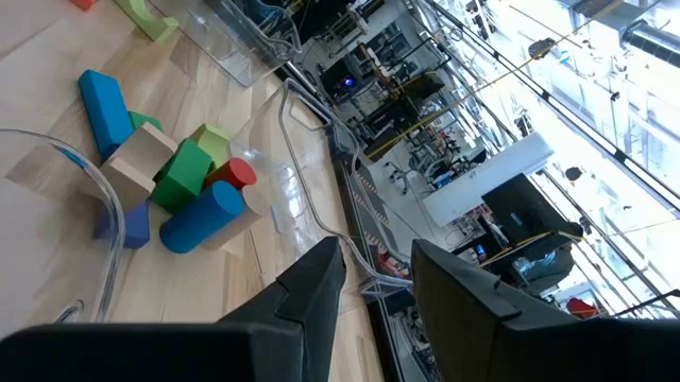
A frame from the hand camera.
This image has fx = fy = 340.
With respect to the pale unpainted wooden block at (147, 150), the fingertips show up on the right side of the frame.
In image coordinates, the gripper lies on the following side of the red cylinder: right.
